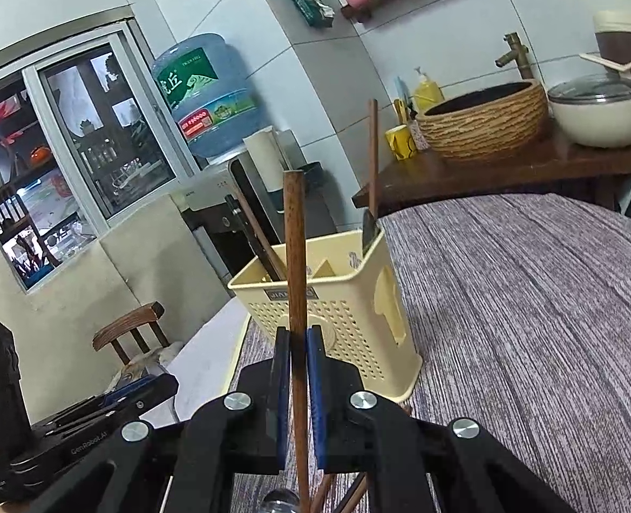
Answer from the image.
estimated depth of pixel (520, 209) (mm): 468
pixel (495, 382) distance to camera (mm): 253
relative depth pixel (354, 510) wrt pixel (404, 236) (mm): -372
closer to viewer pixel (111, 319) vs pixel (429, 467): pixel (429, 467)
